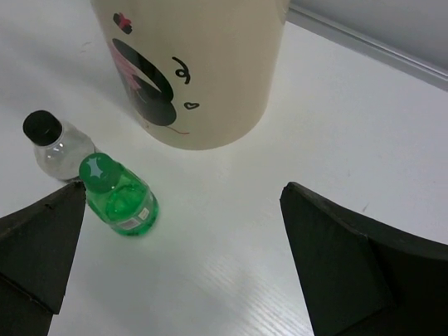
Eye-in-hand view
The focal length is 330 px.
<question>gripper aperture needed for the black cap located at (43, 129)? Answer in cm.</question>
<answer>~3.3 centimetres.</answer>
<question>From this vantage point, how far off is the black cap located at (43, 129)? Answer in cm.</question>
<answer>~29.0 centimetres.</answer>
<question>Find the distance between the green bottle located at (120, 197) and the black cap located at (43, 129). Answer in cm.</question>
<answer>~9.2 centimetres.</answer>
